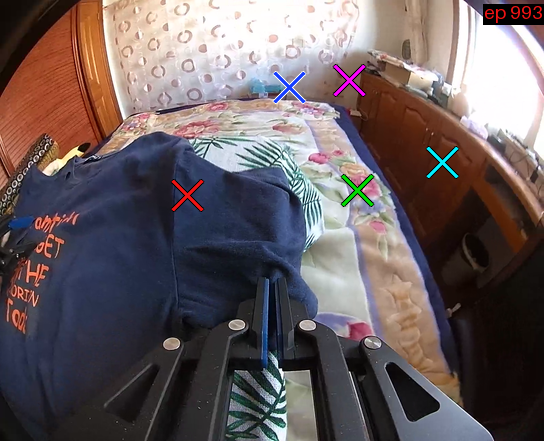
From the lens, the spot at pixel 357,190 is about 2 ft away.
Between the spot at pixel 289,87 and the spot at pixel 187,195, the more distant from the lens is the spot at pixel 289,87.
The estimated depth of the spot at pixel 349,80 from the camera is 5 ft.
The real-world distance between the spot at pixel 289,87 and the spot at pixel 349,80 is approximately 2 ft.
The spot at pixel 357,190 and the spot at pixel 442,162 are 2 ft apart.
